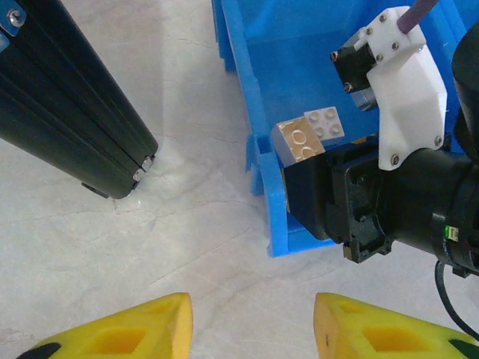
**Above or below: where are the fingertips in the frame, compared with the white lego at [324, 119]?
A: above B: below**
B: below

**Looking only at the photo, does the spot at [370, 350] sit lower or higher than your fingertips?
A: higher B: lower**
B: lower

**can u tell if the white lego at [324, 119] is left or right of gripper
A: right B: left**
A: right

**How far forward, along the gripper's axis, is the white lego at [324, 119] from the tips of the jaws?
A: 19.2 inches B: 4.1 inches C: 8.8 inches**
C: 8.8 inches

